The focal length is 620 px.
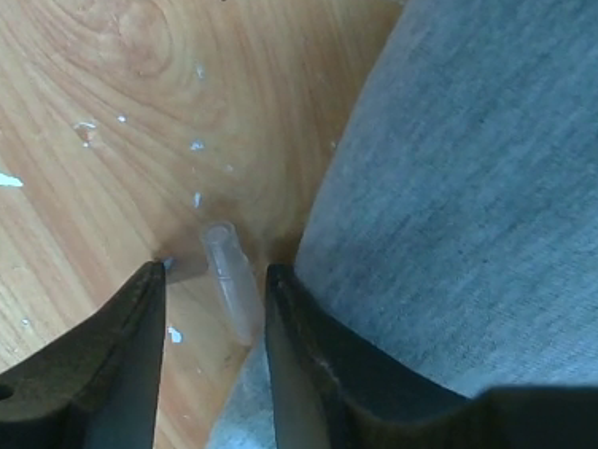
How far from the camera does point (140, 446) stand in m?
0.11

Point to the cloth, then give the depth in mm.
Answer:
(543, 104), 91 mm

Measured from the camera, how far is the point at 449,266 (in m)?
0.11

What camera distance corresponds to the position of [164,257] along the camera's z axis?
14.6 centimetres

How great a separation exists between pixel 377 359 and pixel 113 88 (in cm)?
7.0

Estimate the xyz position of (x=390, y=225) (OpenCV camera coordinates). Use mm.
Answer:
(15, 0, 107)

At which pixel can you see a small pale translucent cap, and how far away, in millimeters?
(225, 276), 145 millimeters

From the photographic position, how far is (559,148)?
93 mm

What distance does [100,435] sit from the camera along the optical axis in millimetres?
72

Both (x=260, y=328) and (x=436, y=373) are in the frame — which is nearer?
(x=436, y=373)

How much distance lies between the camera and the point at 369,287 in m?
0.11

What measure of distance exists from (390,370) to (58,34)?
0.08 metres

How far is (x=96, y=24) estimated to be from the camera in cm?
10.9

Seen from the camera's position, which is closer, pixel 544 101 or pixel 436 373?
pixel 544 101

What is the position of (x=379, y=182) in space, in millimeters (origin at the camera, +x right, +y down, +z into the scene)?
(13, -7, 106)

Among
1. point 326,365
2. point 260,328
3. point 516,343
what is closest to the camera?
point 326,365

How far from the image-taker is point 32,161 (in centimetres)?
12.7

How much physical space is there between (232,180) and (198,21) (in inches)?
1.41

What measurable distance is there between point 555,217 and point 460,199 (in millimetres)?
14
